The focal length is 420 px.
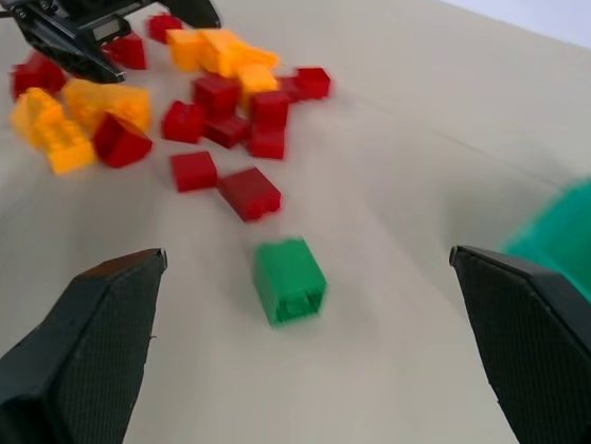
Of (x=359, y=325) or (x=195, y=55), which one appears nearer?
(x=359, y=325)

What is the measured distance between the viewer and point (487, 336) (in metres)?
0.086

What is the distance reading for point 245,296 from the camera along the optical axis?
0.807ft

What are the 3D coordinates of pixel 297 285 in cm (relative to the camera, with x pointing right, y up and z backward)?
(0.1, -3.3, -22.0)

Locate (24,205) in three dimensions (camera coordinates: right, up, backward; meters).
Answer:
(-0.188, 0.012, -0.285)

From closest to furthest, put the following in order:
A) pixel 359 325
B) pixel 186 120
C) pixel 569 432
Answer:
pixel 569 432 < pixel 359 325 < pixel 186 120

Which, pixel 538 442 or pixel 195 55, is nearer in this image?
pixel 538 442

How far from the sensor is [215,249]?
0.885 ft

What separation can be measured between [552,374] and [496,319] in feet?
0.058

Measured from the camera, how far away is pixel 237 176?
11.65 inches

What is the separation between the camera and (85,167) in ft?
1.033

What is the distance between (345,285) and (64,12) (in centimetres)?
26.2

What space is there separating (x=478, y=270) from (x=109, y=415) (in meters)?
0.077

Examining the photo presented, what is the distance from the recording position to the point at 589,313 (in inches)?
2.60

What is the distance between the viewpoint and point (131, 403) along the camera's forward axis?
7.9cm

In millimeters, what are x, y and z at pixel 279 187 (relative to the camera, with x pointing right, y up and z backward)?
(-13, 26, -317)

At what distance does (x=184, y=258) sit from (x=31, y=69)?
0.720 feet

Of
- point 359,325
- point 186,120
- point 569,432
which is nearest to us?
point 569,432

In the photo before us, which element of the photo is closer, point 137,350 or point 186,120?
point 137,350

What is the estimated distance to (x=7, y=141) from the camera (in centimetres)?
33.1

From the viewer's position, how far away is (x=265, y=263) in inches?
9.01

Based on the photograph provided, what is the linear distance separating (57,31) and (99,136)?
7.3 centimetres

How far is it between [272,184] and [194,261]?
0.075 m
